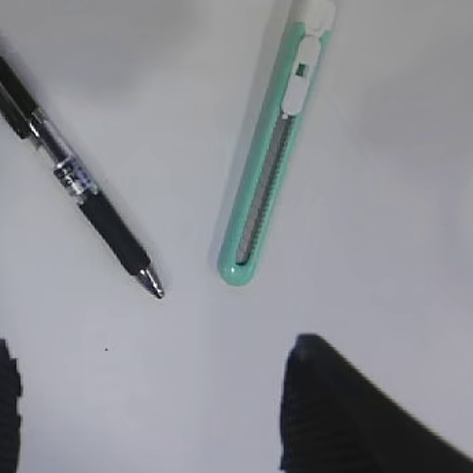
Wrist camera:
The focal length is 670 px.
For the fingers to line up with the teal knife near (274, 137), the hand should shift 5.8 cm right.
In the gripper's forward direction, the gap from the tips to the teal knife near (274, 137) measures 17.6 cm.
